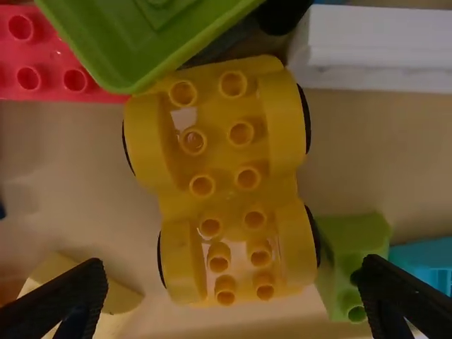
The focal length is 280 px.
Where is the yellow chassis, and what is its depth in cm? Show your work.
Pixel: (230, 187)
Edge pixels: (206, 65), (242, 301)
Apparent size = sqrt((242 - 206)^2 + (301 - 65)^2) = 239 px
Physical size: about 9.0 cm
Depth = focal length * physical size / apparent size = 280 * 9.0 / 239 = 10.5 cm
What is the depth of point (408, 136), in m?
0.12
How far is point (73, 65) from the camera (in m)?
0.10
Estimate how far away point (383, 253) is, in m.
0.10
